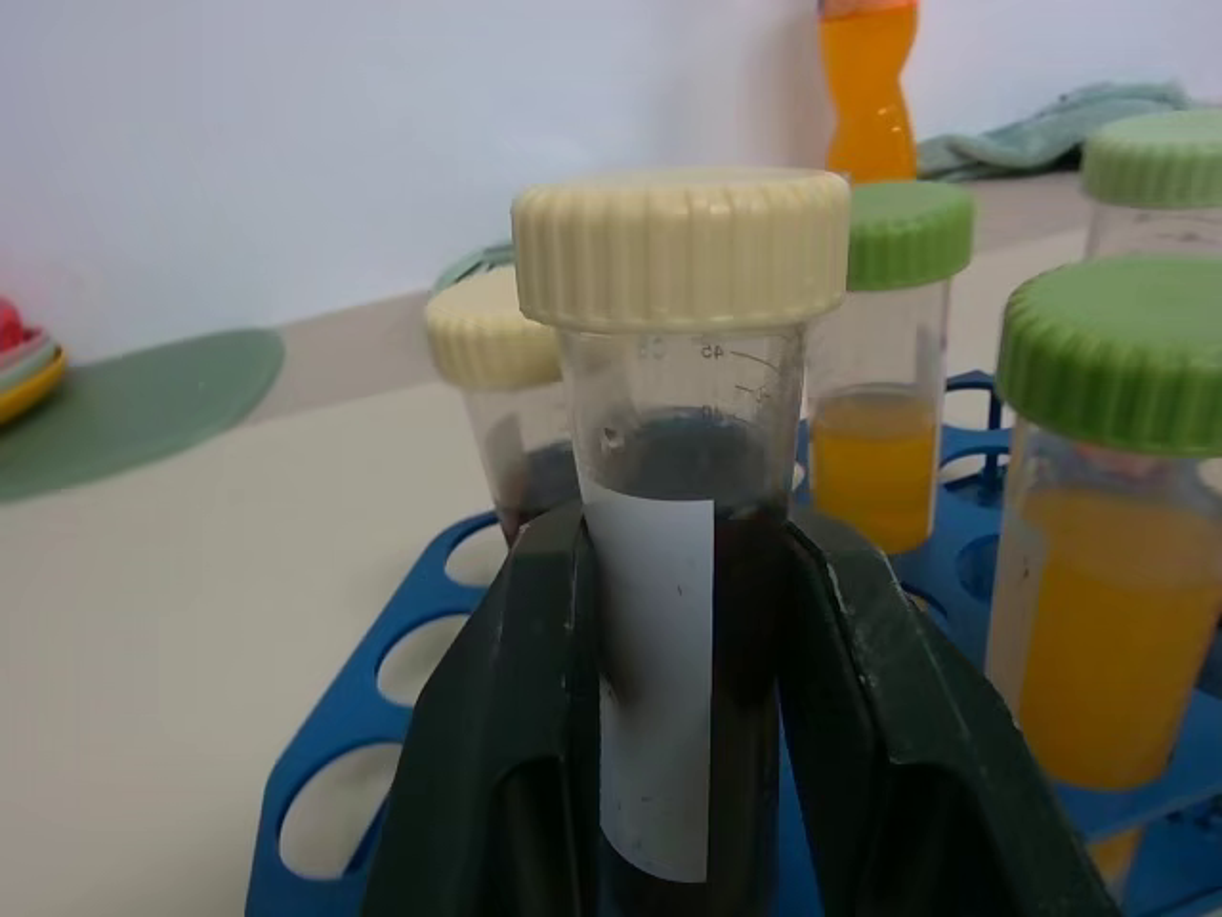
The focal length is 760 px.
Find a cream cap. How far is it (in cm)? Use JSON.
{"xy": [684, 249], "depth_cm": 6.3}
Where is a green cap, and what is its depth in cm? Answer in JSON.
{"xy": [1110, 362], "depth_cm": 8.2}
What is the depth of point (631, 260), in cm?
6.4
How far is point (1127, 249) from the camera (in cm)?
15.3
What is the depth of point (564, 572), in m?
0.077
